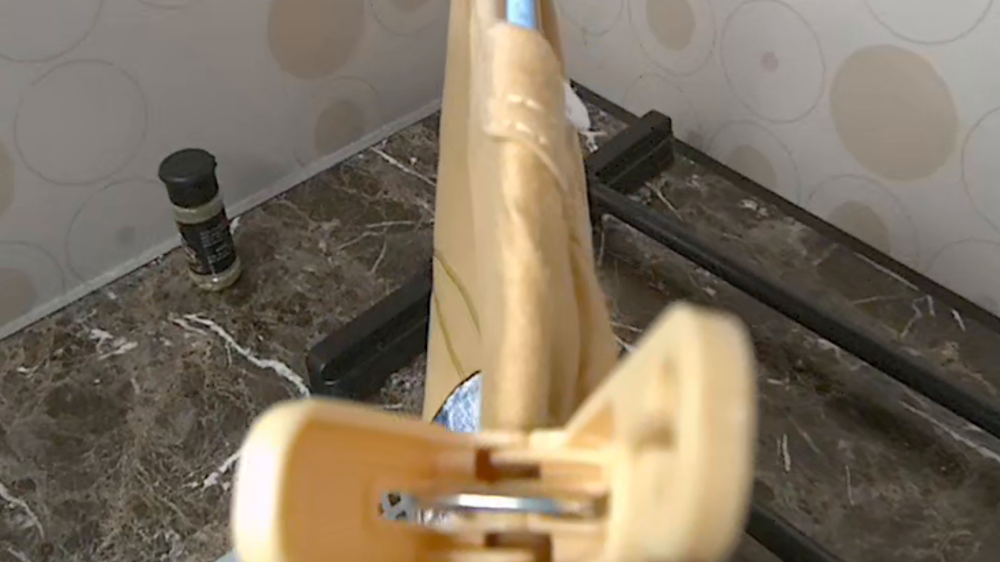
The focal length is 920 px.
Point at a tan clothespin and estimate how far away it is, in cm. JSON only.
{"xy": [384, 501], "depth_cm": 8.2}
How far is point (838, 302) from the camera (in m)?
0.694
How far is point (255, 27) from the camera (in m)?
0.827
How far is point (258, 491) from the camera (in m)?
0.069
